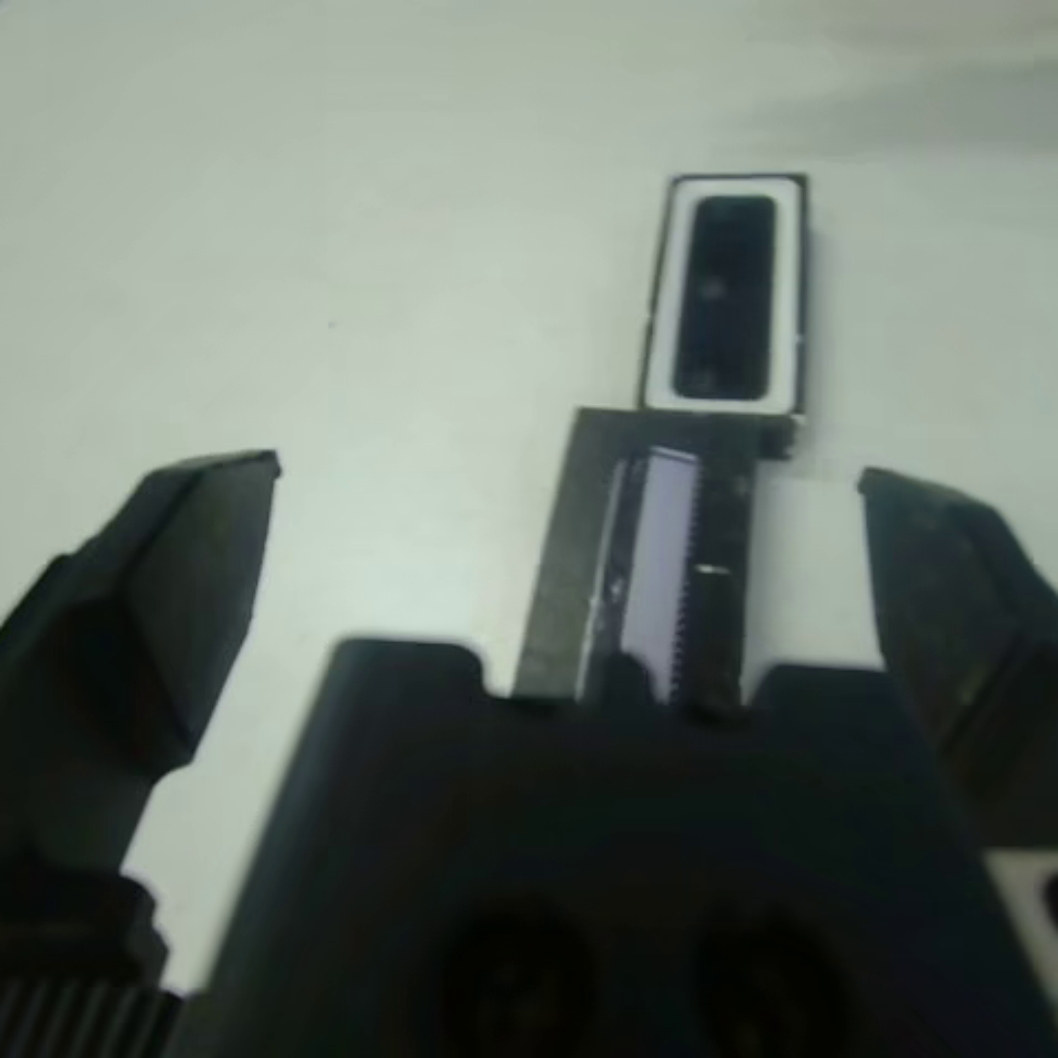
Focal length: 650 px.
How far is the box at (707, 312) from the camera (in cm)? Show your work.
Actual size ~ 4.8 cm
Edge pixels: (652, 311), (806, 316)
Size in the image = sqrt((806 - 652)**2 + (316 - 311)**2) = 154 px
Distance from the camera = focal length * actual size / size in the image = 650 * 4.8 / 154 = 20.3 cm
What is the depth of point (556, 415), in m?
0.23
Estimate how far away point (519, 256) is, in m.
0.27
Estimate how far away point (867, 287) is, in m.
0.23
